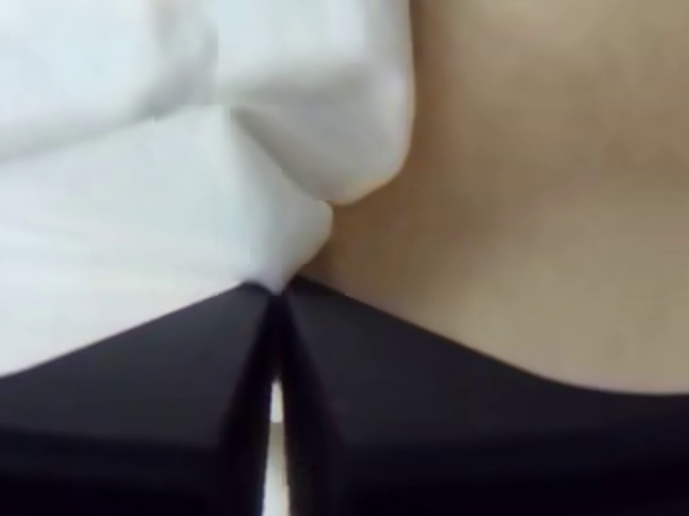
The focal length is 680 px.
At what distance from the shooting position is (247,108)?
13.3cm

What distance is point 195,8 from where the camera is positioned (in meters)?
0.13

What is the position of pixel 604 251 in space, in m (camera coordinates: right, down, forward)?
(0.052, 0.000, 0.130)

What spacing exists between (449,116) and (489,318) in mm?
44

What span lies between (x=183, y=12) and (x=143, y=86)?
0.063 ft

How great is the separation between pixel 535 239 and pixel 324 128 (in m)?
0.05

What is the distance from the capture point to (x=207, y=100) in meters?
0.14

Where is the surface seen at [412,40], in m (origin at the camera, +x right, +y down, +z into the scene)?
(0.013, -0.041, 0.124)

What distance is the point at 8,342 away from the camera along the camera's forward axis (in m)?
0.19

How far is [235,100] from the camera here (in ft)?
0.44

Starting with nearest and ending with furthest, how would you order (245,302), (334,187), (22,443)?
(22,443), (245,302), (334,187)

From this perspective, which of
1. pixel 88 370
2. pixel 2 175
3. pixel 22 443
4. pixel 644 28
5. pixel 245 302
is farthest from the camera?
pixel 2 175

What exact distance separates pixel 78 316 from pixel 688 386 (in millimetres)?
150

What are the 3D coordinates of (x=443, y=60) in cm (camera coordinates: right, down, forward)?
(1.9, -3.7, 12.6)

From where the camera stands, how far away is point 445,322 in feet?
0.48

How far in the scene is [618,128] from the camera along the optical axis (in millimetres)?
121

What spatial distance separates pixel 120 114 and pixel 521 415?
12.2 cm

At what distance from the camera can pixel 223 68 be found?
0.432 feet

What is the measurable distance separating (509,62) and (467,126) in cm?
1.5

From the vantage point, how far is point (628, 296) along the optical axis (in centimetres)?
13.2

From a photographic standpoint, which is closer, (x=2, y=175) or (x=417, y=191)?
(x=417, y=191)

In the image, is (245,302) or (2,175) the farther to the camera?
(2,175)

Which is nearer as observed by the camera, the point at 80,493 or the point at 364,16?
the point at 80,493
